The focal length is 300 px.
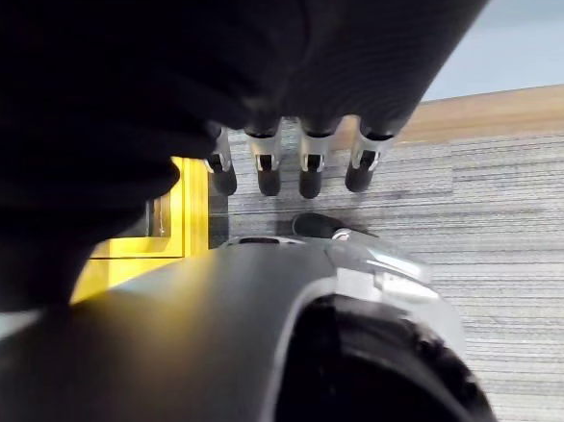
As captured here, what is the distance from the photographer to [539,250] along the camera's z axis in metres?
0.588

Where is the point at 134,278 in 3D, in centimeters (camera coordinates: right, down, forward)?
(-3.8, 1.7, 7.6)

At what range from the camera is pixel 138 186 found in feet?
0.210

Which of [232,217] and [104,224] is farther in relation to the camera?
[232,217]

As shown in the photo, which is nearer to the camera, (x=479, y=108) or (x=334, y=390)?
(x=334, y=390)

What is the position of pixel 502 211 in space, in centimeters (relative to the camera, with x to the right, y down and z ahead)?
(43.1, 0.0, 60.7)

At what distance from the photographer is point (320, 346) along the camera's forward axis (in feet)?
0.216

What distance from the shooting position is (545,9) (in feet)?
1.269

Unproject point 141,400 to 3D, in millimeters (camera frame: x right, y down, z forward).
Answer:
(-20, 27, 42)

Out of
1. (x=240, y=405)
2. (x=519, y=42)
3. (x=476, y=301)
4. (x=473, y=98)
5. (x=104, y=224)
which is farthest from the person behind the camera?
(x=476, y=301)

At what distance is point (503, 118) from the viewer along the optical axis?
578 millimetres

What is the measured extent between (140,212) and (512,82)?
622 millimetres

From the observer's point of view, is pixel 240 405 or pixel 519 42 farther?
pixel 519 42

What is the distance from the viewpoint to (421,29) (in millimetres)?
65

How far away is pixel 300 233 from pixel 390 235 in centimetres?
20.5

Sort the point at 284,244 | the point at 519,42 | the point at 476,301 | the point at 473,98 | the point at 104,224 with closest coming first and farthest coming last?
the point at 104,224, the point at 284,244, the point at 519,42, the point at 473,98, the point at 476,301

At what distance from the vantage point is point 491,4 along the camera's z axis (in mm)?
384

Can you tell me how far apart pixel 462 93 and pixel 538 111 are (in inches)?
6.27

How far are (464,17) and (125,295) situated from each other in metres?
0.092

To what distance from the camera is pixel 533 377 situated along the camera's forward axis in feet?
1.872

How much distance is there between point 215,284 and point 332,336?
2.8 cm

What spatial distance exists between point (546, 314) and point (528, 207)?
205 mm

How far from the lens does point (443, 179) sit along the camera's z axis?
2.077 feet
